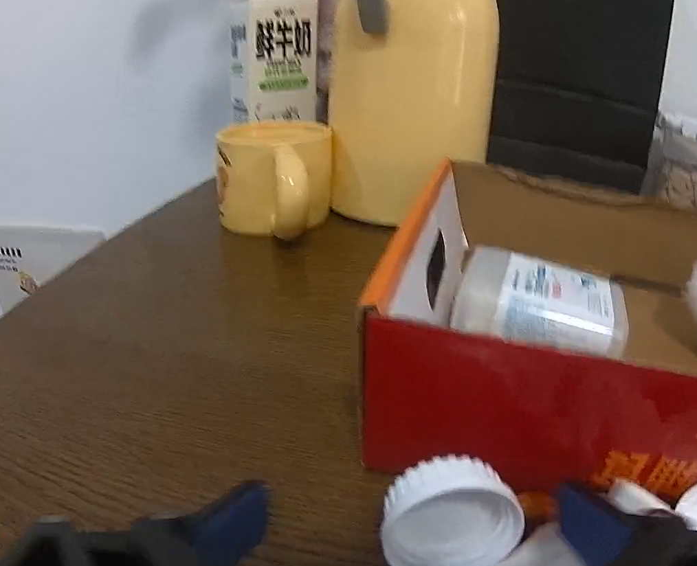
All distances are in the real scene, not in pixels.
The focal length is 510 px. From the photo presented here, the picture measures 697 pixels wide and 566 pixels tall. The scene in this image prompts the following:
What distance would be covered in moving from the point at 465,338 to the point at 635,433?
0.067 meters

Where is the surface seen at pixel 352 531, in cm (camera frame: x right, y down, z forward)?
(0.0, 8.6, 16.4)

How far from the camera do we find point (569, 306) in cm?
22.0

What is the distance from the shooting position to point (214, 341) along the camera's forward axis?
0.272 m

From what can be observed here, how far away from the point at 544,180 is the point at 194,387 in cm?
26.2

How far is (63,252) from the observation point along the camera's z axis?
901 mm

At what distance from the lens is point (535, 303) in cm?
22.1

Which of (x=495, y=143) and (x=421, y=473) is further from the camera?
(x=495, y=143)

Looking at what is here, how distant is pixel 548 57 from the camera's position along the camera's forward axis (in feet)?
1.490

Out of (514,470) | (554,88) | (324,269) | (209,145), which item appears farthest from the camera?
(209,145)

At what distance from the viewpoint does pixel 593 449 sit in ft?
0.498

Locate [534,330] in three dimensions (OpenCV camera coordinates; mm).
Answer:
(83, 20, 220)

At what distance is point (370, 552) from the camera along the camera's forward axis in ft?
0.513

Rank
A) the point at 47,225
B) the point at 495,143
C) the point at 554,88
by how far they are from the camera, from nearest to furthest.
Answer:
the point at 554,88 → the point at 495,143 → the point at 47,225

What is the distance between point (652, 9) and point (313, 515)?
516mm

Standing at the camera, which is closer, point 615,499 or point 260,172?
point 615,499

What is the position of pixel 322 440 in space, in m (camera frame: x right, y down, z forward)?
(-0.011, 0.065, 0.206)

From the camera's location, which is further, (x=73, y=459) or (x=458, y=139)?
(x=458, y=139)

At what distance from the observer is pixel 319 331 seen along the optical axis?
0.282 m

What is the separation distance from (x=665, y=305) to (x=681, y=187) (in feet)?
0.667

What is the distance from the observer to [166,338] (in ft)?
0.905

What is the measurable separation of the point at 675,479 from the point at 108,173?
2.903 ft

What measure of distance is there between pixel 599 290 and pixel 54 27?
0.929 metres
